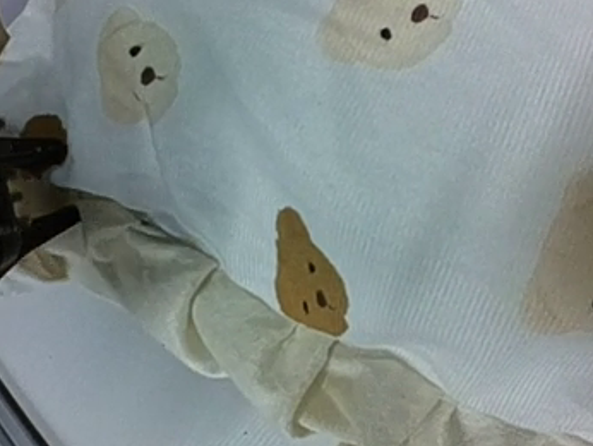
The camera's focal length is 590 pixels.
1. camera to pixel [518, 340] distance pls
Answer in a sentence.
That's 12.4 cm.
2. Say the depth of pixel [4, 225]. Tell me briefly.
10.2 cm.
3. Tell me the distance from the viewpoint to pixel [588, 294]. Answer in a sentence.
It's 11.4 cm away.
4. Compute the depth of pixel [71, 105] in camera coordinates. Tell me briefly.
Maybe 19.9 cm.
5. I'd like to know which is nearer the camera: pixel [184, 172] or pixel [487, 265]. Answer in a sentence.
That's pixel [487, 265].
